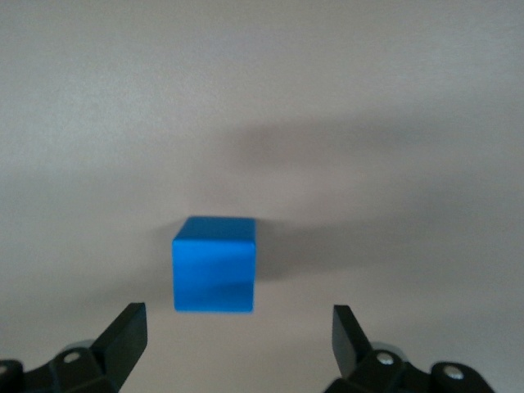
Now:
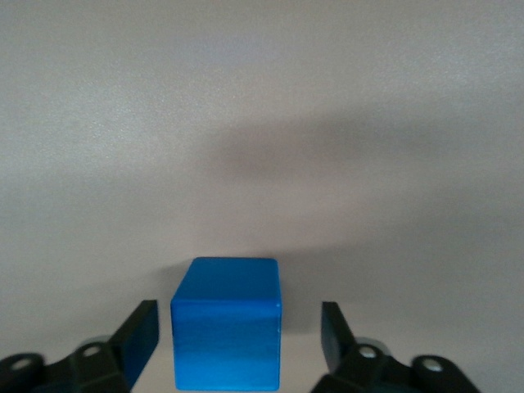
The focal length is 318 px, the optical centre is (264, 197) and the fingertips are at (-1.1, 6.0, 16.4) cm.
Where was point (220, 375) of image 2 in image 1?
[208, 300]
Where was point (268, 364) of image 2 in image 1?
[245, 293]
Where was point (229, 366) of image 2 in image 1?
[215, 293]
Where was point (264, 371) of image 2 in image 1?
[242, 298]
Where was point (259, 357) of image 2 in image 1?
[239, 287]
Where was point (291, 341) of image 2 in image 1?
[266, 288]
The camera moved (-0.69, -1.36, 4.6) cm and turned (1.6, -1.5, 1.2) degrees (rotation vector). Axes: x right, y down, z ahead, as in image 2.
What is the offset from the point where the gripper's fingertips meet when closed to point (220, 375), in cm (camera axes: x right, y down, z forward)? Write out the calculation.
Match in image 1: (208, 300)
Lens distortion: small
With the camera's turn undone = (208, 300) rotated by (-1.6, 1.5, -1.2) degrees = (218, 311)
Disparity in y = 311 - 375 = -64 px
Pixels from centre = 311 - 197 = 114 px
Depth = (focal length * move down - pixels from centre * move ahead) / disparity = (318 * (-1.36) - 114 * 4.6) / (-64) = (-432.48 - 524.4) / (-64) = -956.88 / (-64) = 15.0 cm
Right of the camera = (x - centre x) * depth / focal length = (220 - 264) * 15.0 / 318 = -2.1 cm
Down from the camera = (y - centre y) * depth / focal length = (375 - 197) * 15.0 / 318 = 8.4 cm
From the fingertips = (right, down, depth) - fingertips = (-2.1, 8.4, 15.0) - (-1.1, 6.0, 16.4) = (-1.0, 2.4, -1.4) cm
Would closing now pinch that exact spot? no
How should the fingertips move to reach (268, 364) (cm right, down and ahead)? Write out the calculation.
Match in image 1: (245, 293)
Lens distortion: small
With the camera's turn undone = (245, 293) rotated by (-1.6, 1.5, -1.2) degrees = (255, 303)
Disparity in y = 303 - 364 = -61 px
Pixels from centre = 303 - 197 = 106 px
Depth = (focal length * move down - pixels from centre * move ahead) / disparity = (318 * (-1.36) - 106 * 4.6) / (-61) = (-432.48 - 487.6) / (-61) = -920.08 / (-61) = 15.1 cm
Right of the camera = (x - centre x) * depth / focal length = (268 - 264) * 15.1 / 318 = 0.2 cm
Down from the camera = (y - centre y) * depth / focal length = (364 - 197) * 15.1 / 318 = 7.9 cm
From the fingertips = (right, down, depth) - fingertips = (0.2, 7.9, 15.1) - (-1.1, 6.0, 16.4) = (1.3, 1.9, -1.3) cm
Would closing now pinch that exact spot? no
